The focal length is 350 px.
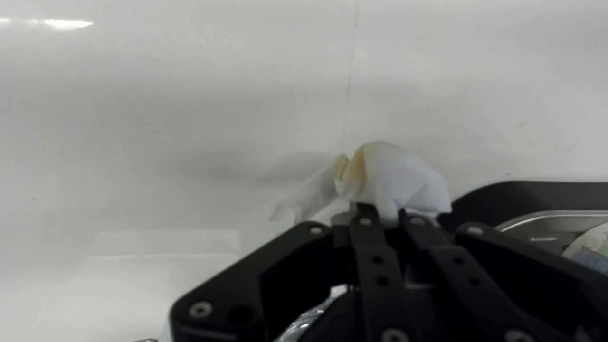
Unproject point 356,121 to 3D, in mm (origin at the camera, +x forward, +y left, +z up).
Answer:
(207, -29, 30)

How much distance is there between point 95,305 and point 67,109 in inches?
6.13

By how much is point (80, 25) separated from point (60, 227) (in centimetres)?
12.9

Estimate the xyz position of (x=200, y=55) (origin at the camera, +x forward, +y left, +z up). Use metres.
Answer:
(0.179, 0.055, 0.060)

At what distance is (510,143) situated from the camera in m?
0.228

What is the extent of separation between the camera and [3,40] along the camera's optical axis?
16.6 cm

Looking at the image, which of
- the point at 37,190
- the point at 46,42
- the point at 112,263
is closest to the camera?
the point at 46,42

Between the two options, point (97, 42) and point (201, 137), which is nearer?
point (97, 42)

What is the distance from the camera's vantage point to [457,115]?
0.699 feet

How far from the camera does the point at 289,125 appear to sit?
204mm

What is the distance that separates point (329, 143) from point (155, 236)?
0.132 metres

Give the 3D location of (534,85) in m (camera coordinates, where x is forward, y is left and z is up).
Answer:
(0.209, -0.136, 0.052)

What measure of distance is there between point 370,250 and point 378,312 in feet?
0.094

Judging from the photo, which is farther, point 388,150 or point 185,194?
point 185,194

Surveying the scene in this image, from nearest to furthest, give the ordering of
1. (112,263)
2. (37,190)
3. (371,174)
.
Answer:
(371,174)
(37,190)
(112,263)

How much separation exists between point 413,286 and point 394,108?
0.130 m

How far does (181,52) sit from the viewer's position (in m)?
0.177

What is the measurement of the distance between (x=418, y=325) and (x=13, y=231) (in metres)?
0.253

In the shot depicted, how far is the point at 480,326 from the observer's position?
7.4 centimetres

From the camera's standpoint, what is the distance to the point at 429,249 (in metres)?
0.104

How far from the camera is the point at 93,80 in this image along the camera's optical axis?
0.179 m

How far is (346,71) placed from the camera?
192mm

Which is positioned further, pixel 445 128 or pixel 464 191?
pixel 464 191
